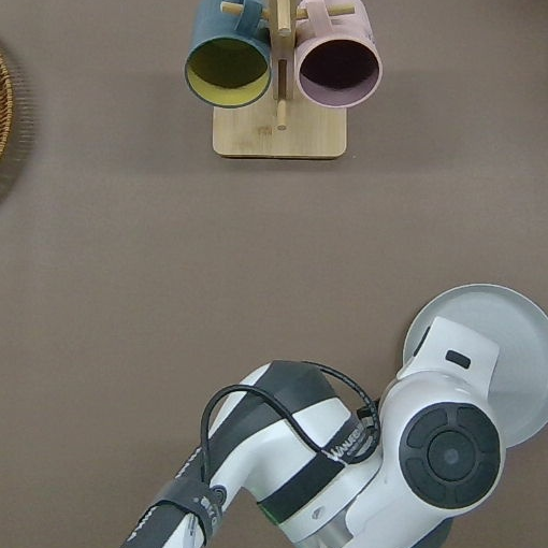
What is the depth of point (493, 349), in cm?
64.5
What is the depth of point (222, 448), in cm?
50.6
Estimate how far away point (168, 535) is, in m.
0.453
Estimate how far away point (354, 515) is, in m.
0.513
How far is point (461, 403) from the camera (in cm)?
50.2
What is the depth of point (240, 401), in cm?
54.0
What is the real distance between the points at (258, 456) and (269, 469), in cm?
1.6
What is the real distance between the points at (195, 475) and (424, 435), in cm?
15.3
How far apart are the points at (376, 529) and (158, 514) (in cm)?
14.9
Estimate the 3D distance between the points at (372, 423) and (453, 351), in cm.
15.8
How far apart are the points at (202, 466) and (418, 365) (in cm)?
22.2
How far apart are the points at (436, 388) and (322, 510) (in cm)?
11.7
